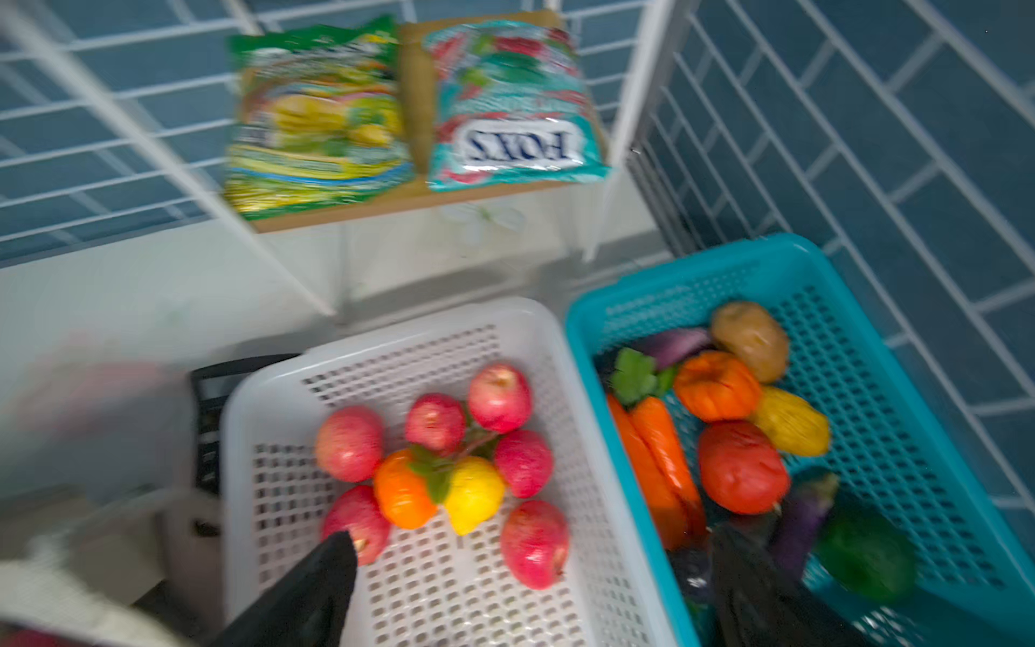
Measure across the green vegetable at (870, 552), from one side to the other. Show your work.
Real span ~ 6.6 cm
Edges: (850, 590), (888, 521)
Apparent span = sqrt((888 - 850)**2 + (590 - 521)**2) = 79 px
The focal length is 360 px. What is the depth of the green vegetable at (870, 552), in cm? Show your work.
Depth = focal length * real span / apparent span = 360 * 6.6 / 79 = 30.1 cm
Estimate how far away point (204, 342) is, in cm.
40.0
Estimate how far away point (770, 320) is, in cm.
36.5
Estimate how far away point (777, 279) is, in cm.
37.8
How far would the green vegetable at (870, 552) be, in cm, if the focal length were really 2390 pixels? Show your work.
Depth = focal length * real span / apparent span = 2390 * 6.6 / 79 = 199.7 cm
